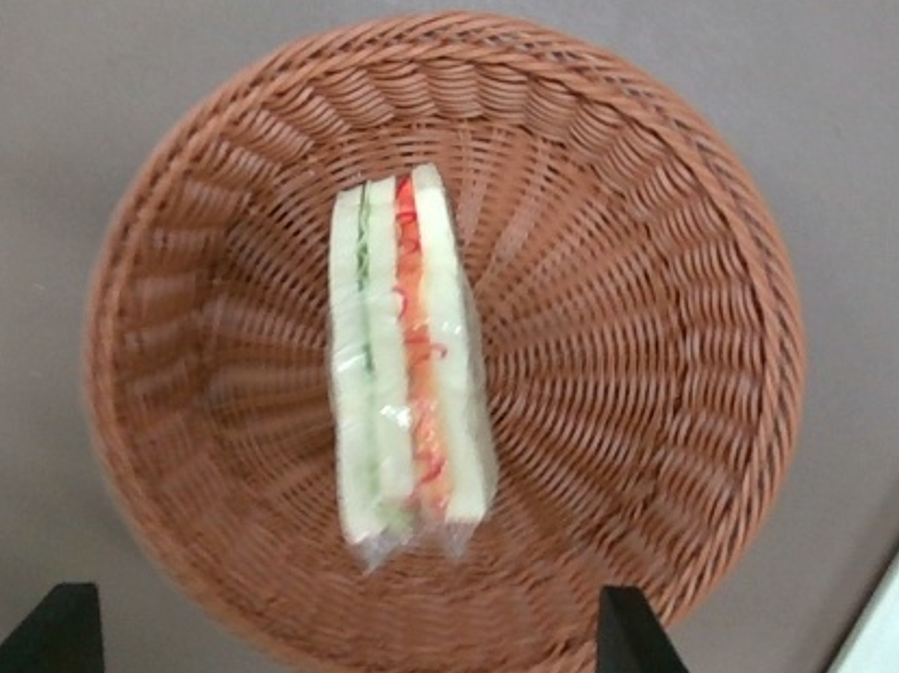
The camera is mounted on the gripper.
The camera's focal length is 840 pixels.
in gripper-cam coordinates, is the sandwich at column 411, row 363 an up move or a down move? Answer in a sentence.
I'd say up.

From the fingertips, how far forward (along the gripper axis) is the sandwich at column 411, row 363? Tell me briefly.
Around 5 inches to go.

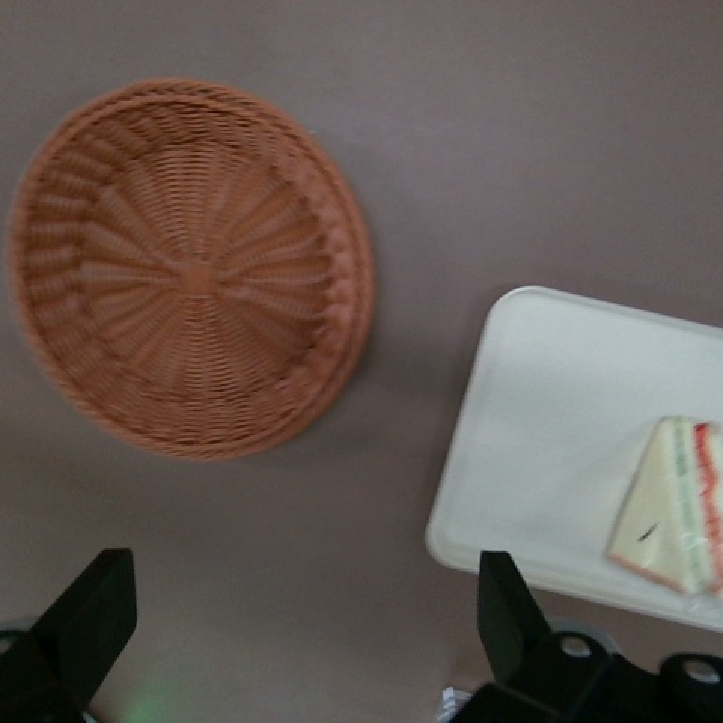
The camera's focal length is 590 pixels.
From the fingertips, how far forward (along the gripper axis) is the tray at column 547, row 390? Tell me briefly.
Around 13 inches to go.

